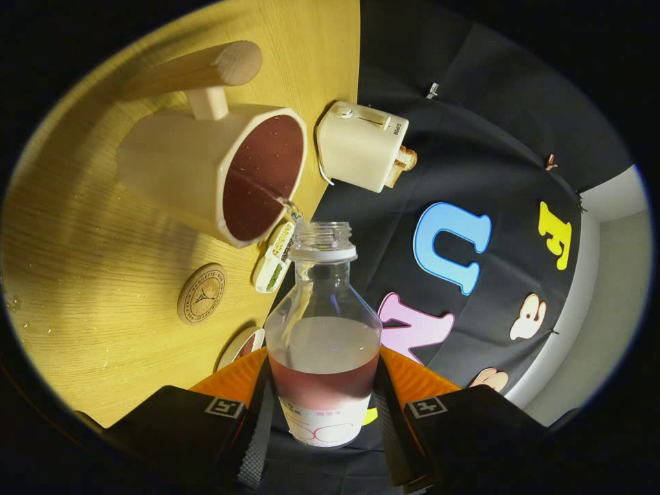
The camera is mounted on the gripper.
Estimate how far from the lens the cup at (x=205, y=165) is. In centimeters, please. 6.5 centimetres or so.
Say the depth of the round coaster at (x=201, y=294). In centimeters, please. The round coaster at (x=201, y=294) sits about 20.8 centimetres away.
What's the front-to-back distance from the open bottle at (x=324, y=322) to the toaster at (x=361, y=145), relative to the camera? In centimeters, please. Estimated 24.4 centimetres.
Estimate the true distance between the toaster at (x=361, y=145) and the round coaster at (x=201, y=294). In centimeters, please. About 34.2 centimetres apart.
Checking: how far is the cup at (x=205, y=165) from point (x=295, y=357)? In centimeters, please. 9.9 centimetres
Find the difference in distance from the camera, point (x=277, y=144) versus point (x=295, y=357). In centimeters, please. 2.2 centimetres, approximately.
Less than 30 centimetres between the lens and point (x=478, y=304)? no
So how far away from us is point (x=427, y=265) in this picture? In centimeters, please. Point (x=427, y=265) sits about 66.7 centimetres away.
